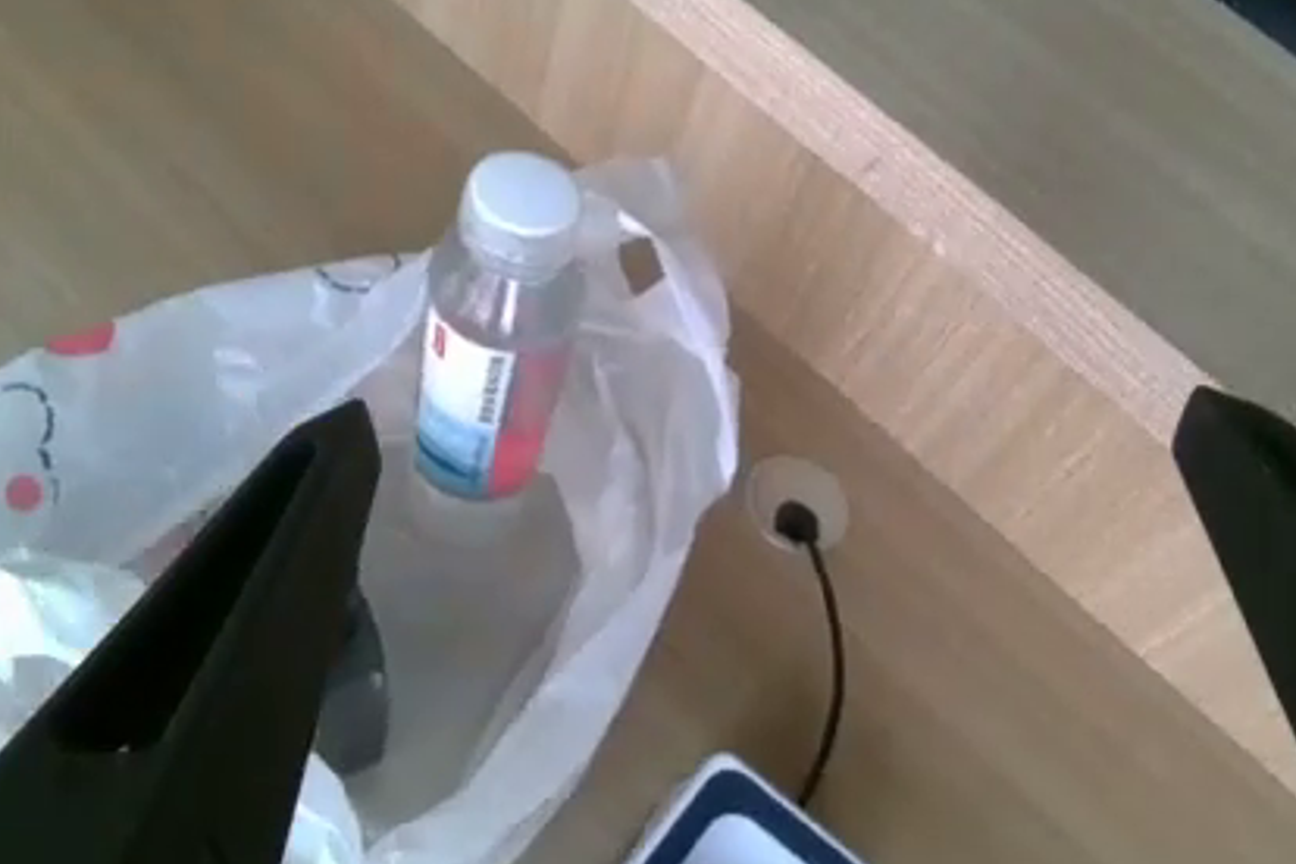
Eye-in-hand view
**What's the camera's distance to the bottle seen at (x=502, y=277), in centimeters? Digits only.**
34.7

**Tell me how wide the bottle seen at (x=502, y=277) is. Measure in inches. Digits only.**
2.0

